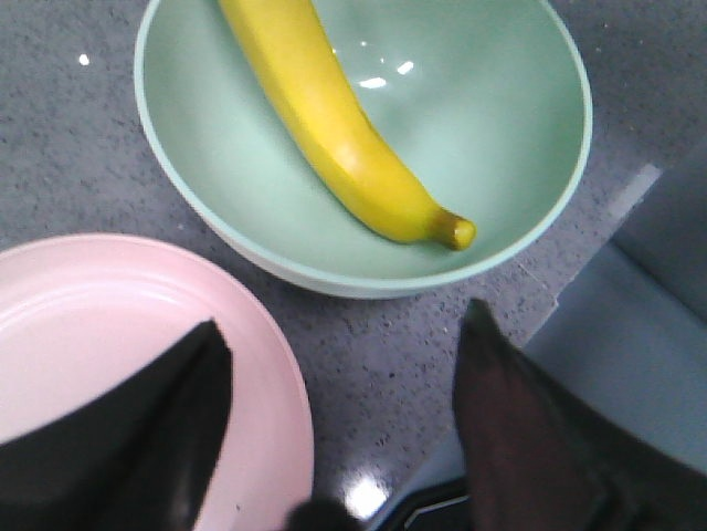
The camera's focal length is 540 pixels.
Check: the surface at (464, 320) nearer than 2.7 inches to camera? No.
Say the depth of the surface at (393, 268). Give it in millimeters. About 263 millimeters.
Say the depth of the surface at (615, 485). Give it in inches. About 3 inches.
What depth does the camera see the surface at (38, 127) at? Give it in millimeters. About 305 millimeters.
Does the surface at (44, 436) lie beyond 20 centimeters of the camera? No.
